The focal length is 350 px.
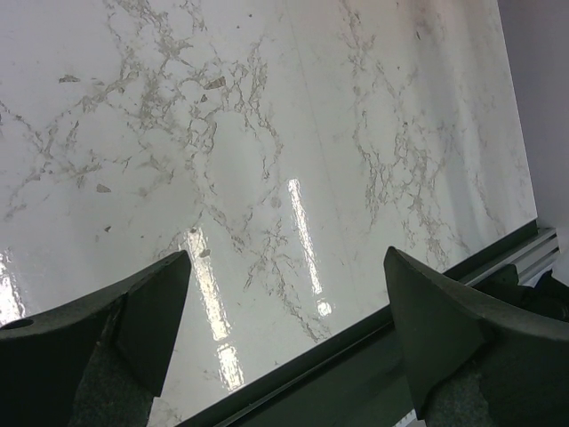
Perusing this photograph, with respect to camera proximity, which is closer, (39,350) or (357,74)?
(39,350)

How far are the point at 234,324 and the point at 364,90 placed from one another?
33.2cm

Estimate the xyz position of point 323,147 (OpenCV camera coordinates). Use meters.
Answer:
(0.040, -0.080, 0.414)

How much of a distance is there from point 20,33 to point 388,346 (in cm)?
49.0

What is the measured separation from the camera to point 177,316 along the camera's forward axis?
13.3cm

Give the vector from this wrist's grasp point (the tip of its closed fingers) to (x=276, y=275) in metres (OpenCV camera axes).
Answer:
(-0.013, 0.046, 0.220)

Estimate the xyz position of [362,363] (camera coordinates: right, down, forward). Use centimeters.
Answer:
(8.9, 18.1, 42.3)

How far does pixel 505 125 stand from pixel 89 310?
75.5 centimetres

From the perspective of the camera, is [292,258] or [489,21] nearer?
[292,258]

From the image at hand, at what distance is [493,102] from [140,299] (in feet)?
2.356

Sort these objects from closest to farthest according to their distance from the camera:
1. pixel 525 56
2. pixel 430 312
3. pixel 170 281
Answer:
pixel 430 312, pixel 170 281, pixel 525 56

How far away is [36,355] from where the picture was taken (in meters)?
0.059

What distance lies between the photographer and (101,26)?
11.53 inches

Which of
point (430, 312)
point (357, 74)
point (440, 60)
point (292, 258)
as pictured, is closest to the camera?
point (430, 312)

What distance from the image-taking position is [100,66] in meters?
0.291

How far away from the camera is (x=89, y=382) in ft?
0.245

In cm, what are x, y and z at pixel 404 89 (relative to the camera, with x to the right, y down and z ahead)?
(16.5, -18.1, 50.0)

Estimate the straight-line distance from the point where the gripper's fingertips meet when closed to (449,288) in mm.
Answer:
69

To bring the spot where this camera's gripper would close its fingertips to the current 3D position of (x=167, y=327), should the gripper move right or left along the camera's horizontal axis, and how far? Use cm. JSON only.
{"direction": "left", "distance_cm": 4.1}

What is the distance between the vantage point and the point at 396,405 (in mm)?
448

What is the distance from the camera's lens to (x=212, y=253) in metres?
0.333

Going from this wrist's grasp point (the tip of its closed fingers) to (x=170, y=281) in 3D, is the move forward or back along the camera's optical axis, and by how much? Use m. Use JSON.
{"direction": "back", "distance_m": 0.025}

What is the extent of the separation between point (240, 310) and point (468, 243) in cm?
40.8

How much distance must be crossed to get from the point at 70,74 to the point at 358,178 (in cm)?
31.8

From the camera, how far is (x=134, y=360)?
96mm

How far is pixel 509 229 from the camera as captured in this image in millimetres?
641

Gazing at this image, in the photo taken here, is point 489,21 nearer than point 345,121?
No
